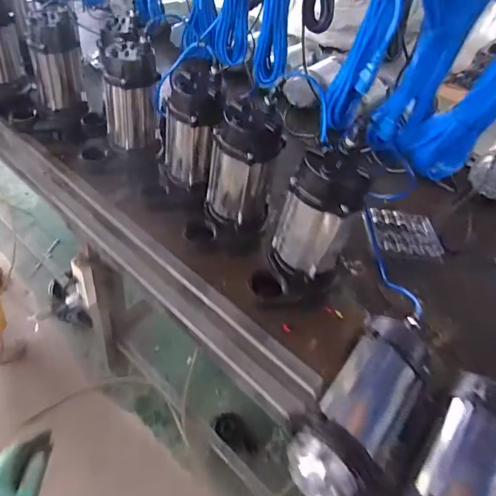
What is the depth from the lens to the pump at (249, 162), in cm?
80.5
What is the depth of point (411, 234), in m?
0.99
